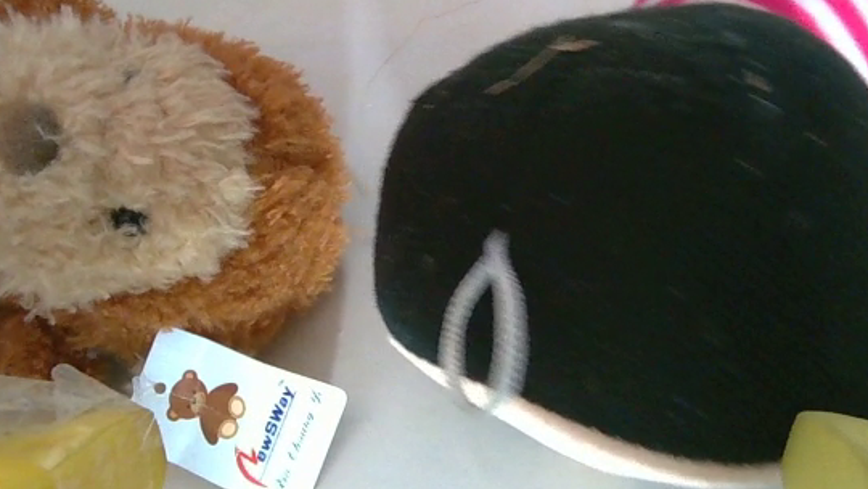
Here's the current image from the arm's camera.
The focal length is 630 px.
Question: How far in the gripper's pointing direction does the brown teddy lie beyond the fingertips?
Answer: 6.8 cm

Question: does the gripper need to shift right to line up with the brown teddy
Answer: no

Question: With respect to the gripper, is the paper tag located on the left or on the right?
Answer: left

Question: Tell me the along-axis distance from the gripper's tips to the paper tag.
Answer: 5.3 cm

